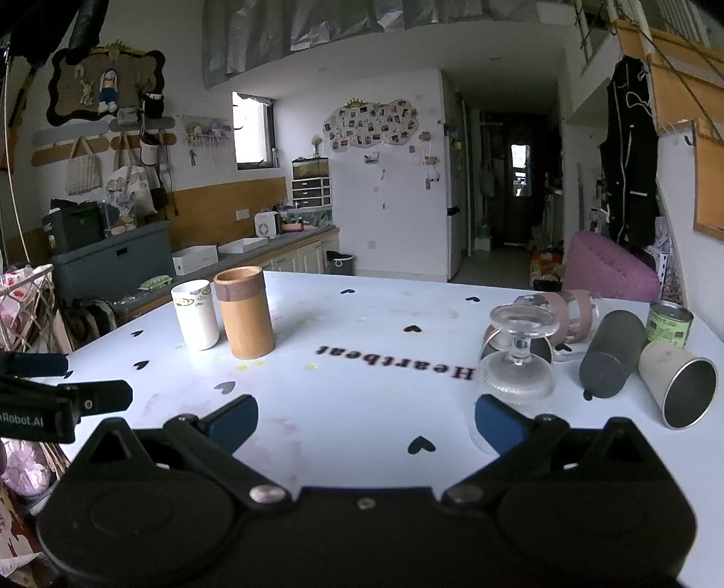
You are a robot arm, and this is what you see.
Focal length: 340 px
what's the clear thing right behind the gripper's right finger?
a clear glass with a stem
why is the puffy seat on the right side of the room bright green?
it's not green, the puffy seat on the right is a pinkish purple.
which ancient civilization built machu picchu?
machu picchu was built by the inca in the 15th century.
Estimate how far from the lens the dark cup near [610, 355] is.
roughly 0.3 meters
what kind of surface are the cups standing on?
they're on a white tabletop decorated with small dark hearts.
